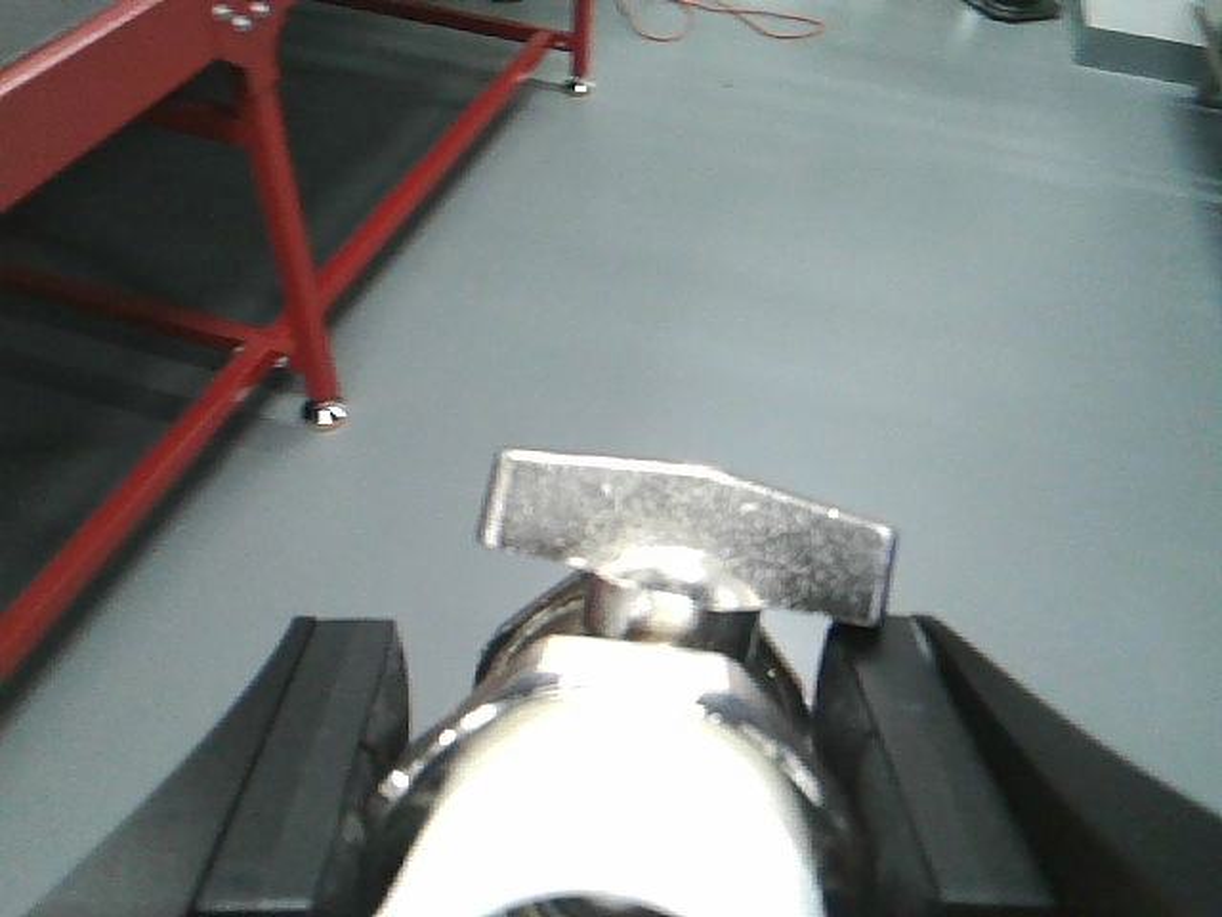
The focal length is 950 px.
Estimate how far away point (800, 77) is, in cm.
268.6
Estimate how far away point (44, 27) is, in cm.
98.1
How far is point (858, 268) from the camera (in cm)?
206.6
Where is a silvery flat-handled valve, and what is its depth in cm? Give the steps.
Position in the image: (673, 535)
Edges: (482, 535), (888, 569)
Apparent size = √((888 − 482)² + (569 − 535)²) = 407 px
Physical size ≈ 5.0 cm
Distance from the camera = focal length × physical size / apparent size = 950 × 5.0 / 407 = 11.7 cm
